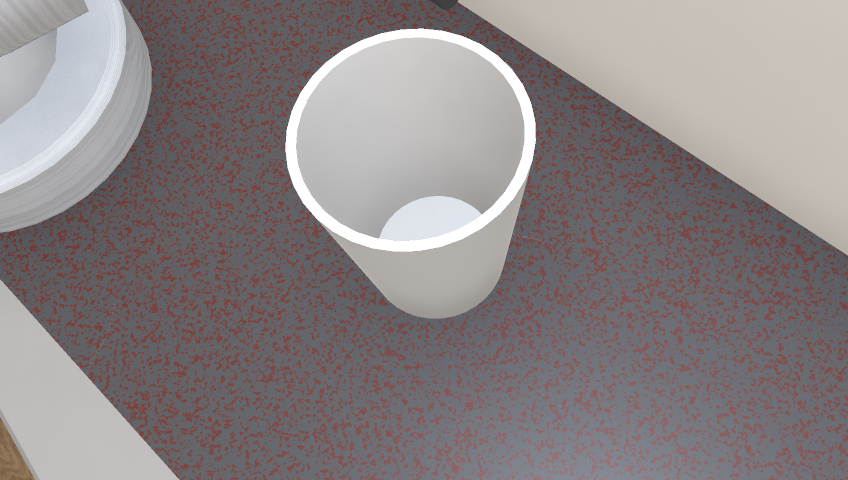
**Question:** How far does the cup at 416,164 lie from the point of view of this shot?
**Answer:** Approximately 337 millimeters.

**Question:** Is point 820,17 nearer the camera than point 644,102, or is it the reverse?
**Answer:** Looks like point 820,17.

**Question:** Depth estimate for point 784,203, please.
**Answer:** About 326 millimeters.

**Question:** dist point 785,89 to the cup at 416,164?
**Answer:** They're about 122 millimeters apart.

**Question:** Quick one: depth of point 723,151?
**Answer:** Close to 328 millimeters.

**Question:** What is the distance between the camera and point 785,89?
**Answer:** Approximately 279 millimeters.

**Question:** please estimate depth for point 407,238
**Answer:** Approximately 350 millimeters.

